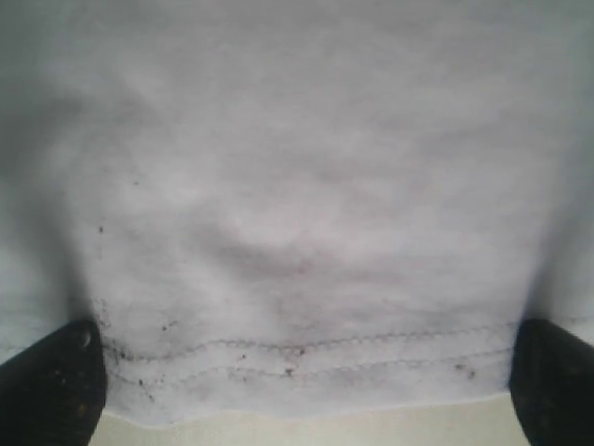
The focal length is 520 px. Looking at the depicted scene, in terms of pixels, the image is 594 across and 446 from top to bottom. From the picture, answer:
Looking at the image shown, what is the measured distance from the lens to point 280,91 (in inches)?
4.03

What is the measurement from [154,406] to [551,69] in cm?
11.5

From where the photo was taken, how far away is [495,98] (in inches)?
3.99

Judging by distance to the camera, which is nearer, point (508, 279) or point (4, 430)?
point (4, 430)

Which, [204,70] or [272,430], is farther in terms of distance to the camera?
[272,430]

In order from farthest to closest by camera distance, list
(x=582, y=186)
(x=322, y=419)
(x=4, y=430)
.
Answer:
(x=322, y=419)
(x=582, y=186)
(x=4, y=430)

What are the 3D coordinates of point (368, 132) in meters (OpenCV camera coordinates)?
(0.014, -0.018, 0.105)

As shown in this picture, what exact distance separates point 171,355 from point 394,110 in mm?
76

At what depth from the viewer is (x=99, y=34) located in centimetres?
9.9

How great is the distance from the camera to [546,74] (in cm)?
9.9

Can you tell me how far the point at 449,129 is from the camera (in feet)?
0.341

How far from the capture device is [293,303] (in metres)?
0.119

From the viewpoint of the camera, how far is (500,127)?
0.103 m

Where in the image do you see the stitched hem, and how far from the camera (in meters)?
[309, 367], 0.124 meters

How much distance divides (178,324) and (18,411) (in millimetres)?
39

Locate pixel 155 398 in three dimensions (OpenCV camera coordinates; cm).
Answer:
(-3.4, 4.2, 12.7)

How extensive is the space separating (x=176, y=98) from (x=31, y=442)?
2.66 inches

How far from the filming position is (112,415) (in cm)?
13.0
